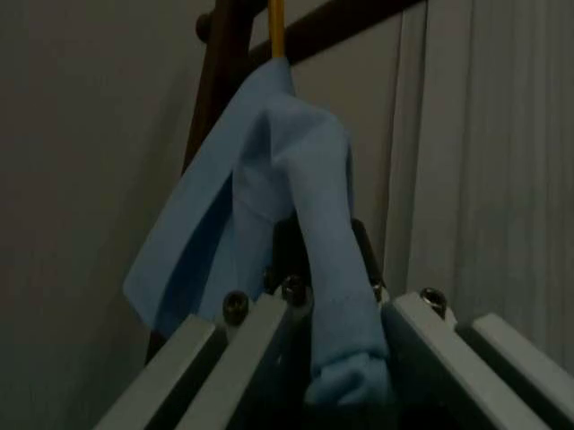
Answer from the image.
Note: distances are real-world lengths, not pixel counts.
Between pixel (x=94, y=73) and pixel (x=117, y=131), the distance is 5.4 cm.
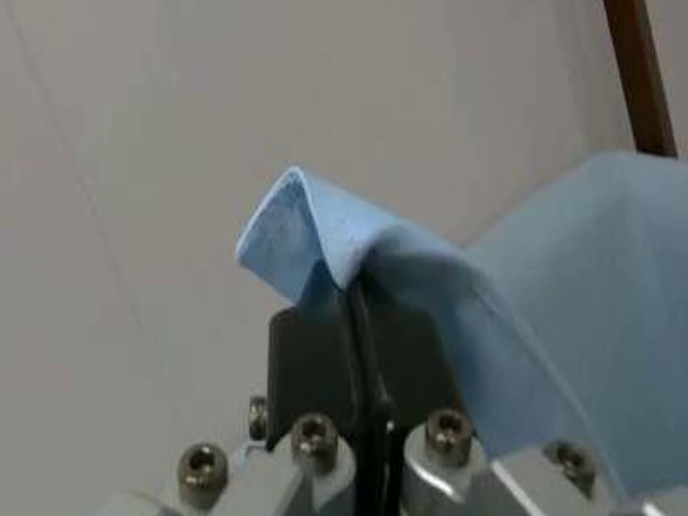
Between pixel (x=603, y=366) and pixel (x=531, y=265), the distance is 14.2 cm.
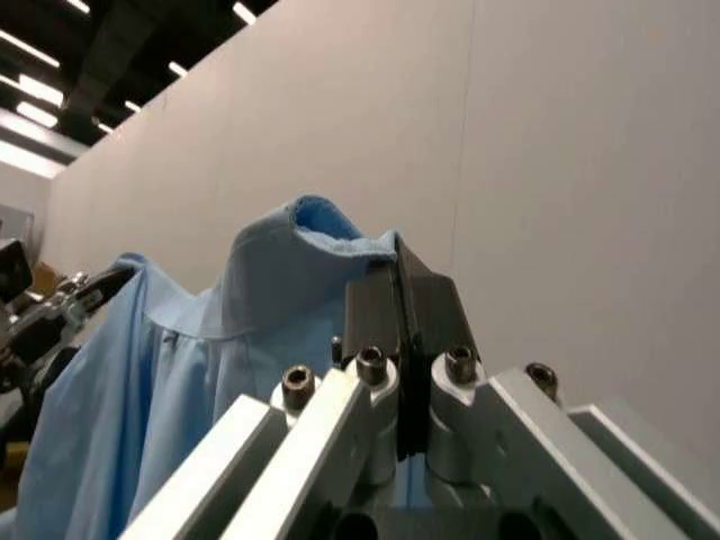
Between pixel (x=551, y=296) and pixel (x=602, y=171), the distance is 17.3 cm.
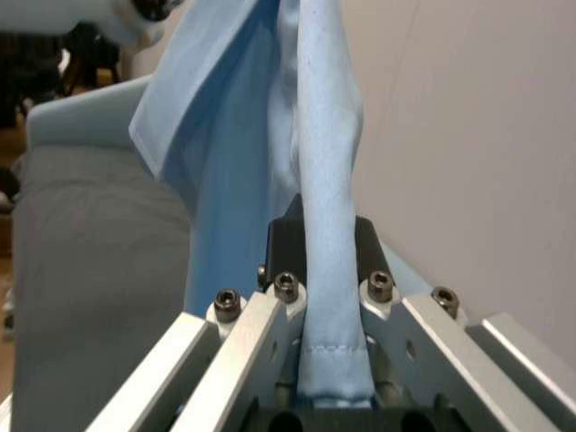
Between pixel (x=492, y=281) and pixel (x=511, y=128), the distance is 21.8 cm.
